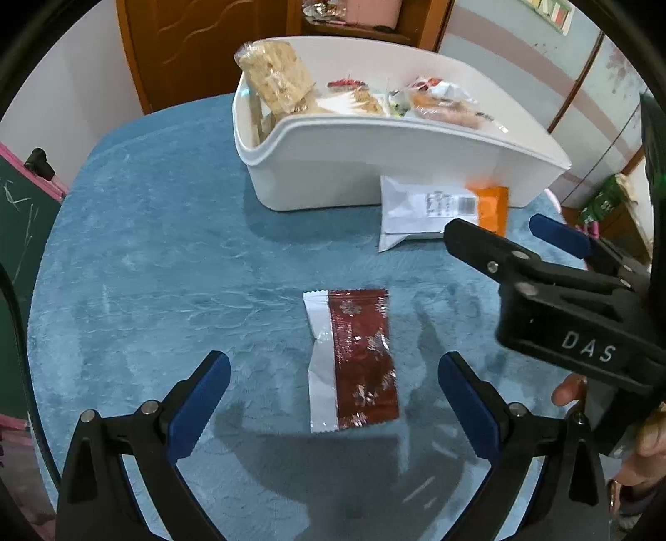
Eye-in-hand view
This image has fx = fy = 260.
Do you think point (x=458, y=110) or point (x=138, y=345) is closer to the camera?
A: point (x=458, y=110)
B: point (x=138, y=345)
B
What is the distance between the camera and point (x=125, y=240)?
A: 11.7 cm
B: 16.8 cm
C: 8.1 cm
B
So how far away from us is point (x=315, y=268) in this picture?
A: 24.5 cm
B: 12.4 cm
C: 17.4 cm
C
Okay, point (x=404, y=143) versus point (x=261, y=237): which one's closer to the camera?
A: point (x=261, y=237)
B: point (x=404, y=143)
B
What's the distance to point (x=323, y=107) from the camera position?
A: 5.9 cm
B: 10.0 cm
C: 16.8 cm
D: 28.5 cm
C
